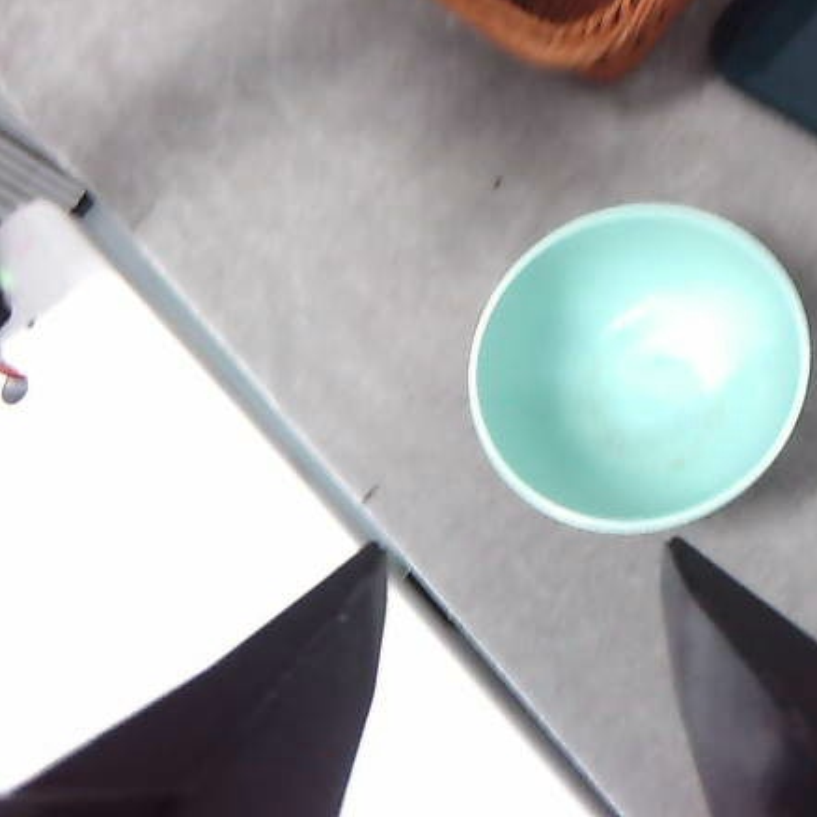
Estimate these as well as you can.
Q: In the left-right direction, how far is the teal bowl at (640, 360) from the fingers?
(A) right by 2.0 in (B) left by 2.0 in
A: (A) right by 2.0 in
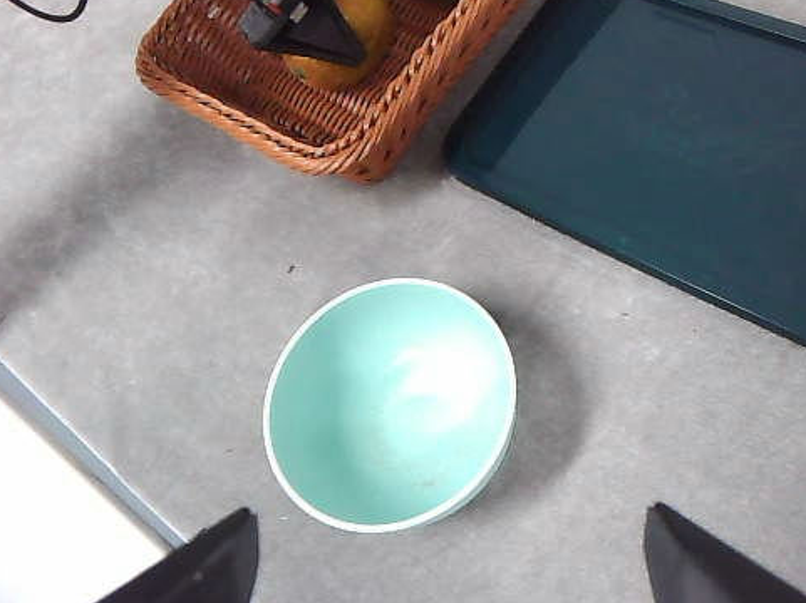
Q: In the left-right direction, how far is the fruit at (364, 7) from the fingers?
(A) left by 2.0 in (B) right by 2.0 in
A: (A) left by 2.0 in
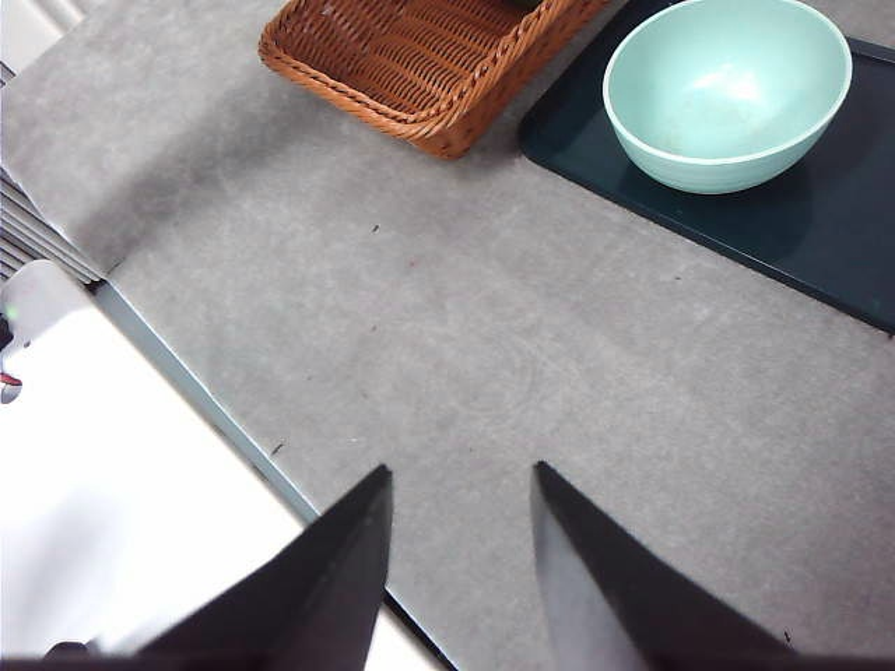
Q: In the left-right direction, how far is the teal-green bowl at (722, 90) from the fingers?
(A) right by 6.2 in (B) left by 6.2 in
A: (A) right by 6.2 in
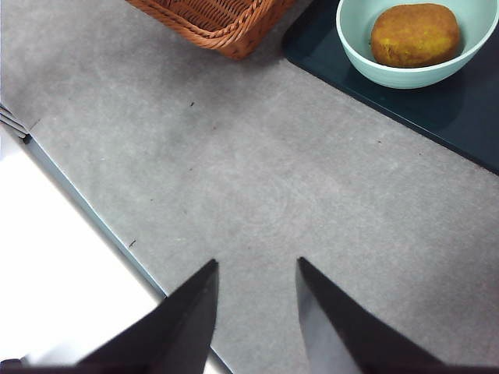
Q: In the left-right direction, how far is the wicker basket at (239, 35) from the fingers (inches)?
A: left by 0.6 in
